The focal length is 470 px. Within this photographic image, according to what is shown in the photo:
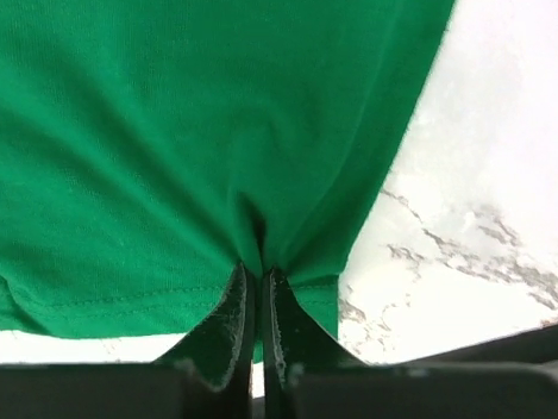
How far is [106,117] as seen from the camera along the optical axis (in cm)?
12.9

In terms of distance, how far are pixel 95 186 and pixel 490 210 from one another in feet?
0.388

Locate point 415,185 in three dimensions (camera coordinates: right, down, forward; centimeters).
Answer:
(4.0, -0.7, 13.7)

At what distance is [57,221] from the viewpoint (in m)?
0.145

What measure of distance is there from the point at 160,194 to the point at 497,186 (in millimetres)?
99

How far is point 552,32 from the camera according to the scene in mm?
118

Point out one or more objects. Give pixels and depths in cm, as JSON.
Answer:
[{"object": "green sleeve", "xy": [162, 105], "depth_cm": 12.6}]

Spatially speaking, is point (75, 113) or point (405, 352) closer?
point (75, 113)

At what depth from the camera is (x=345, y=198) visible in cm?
13.7

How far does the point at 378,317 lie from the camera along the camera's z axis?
0.160 metres

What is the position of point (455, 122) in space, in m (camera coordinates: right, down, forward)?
(0.048, -0.024, 0.129)

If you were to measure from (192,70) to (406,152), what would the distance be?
6.4 cm

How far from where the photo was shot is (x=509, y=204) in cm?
13.9

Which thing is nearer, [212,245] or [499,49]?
[499,49]

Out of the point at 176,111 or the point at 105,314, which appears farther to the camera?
the point at 105,314

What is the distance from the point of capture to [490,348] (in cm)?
16.4

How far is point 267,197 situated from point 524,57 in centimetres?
7.6

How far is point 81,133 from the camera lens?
0.426 feet
